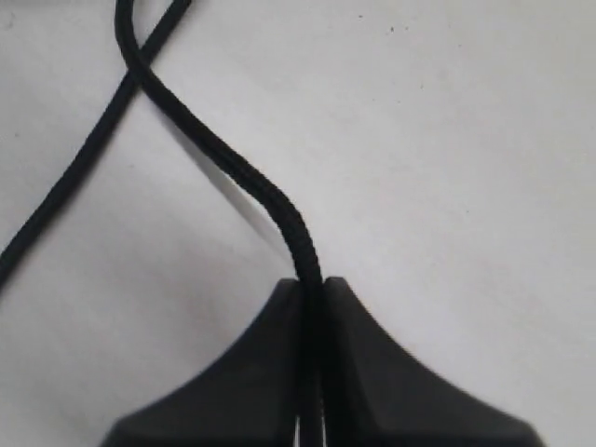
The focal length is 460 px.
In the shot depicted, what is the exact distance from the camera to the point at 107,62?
192 mm

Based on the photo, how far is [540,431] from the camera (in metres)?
0.21

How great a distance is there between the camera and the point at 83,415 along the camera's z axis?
0.594ft

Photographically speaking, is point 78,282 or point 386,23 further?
point 386,23

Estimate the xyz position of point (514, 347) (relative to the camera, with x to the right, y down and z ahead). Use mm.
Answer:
(100, 66, 214)

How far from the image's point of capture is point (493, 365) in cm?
21.2

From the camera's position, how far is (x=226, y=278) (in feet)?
0.64

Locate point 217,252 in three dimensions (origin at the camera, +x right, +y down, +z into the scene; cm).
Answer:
(-3.4, 2.0, 19.4)

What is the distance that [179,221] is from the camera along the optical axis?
7.57 inches

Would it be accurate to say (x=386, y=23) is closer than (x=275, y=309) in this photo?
No

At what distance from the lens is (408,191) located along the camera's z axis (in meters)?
0.21

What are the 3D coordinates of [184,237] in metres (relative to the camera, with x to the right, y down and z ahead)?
(-0.047, 0.014, 0.192)

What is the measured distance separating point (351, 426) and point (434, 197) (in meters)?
0.17

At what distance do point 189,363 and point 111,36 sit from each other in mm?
139

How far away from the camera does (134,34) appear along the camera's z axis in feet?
0.64

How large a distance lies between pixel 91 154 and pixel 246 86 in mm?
70

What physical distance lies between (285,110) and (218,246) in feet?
0.22

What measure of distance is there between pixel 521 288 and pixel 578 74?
110 millimetres

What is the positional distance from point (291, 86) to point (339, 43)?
0.03 metres

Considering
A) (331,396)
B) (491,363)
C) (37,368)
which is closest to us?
(331,396)

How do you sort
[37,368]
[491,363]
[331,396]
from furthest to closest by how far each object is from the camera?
[491,363] > [37,368] > [331,396]

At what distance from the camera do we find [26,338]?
0.18 meters

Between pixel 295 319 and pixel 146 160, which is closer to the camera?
pixel 295 319
